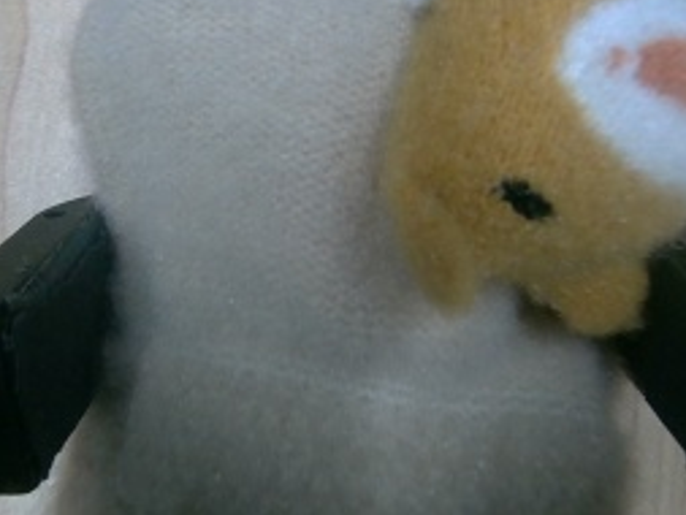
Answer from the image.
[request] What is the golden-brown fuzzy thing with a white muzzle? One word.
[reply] Plush
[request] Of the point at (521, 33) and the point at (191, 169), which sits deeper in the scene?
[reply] The point at (191, 169)
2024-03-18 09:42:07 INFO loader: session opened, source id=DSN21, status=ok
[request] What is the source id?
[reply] DSN21
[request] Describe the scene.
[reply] A soft grey knitted item lies on a pale surface between two black gripper jaws. A golden-brown plush animal face with a white muzzle and a dark stitched eye is at the upper right.
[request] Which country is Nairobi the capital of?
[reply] Kenya
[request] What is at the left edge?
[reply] A black gripper jaw
